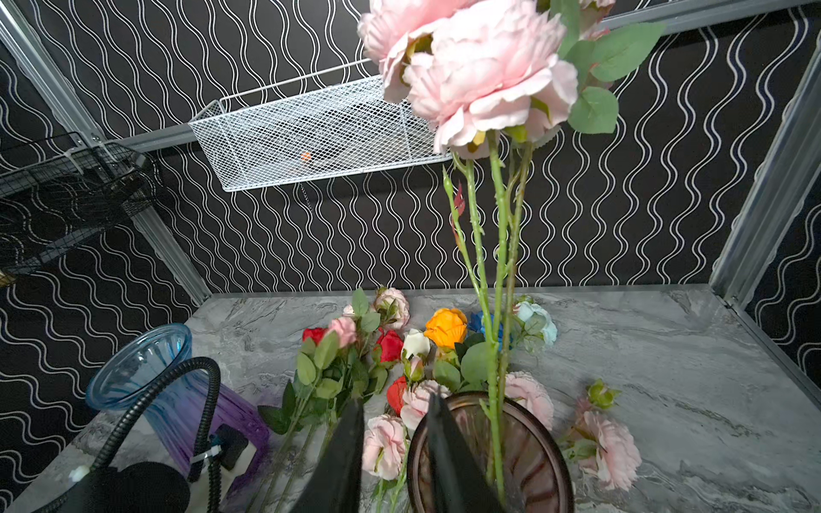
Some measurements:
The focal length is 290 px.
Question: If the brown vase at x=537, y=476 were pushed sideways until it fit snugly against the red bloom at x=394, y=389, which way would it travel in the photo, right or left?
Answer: Left

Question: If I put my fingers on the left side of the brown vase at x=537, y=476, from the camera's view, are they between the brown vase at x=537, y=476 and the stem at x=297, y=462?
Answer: Yes

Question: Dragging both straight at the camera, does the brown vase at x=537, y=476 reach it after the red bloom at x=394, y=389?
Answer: No

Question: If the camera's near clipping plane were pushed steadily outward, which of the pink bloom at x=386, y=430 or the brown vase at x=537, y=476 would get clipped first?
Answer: The brown vase

